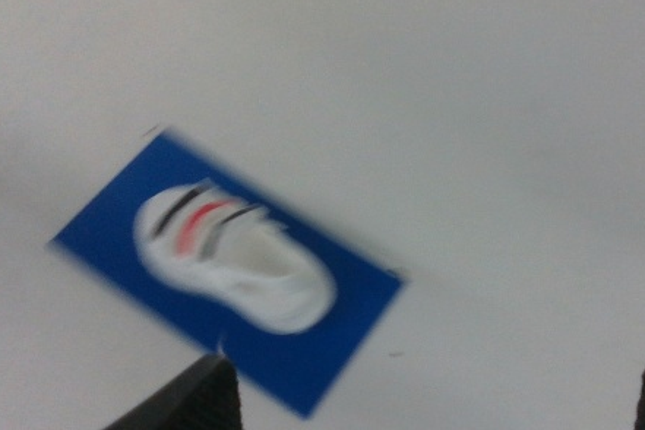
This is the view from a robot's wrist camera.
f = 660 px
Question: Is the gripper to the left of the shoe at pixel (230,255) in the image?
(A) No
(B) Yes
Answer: A

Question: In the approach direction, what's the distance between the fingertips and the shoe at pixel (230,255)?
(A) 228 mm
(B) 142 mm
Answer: A

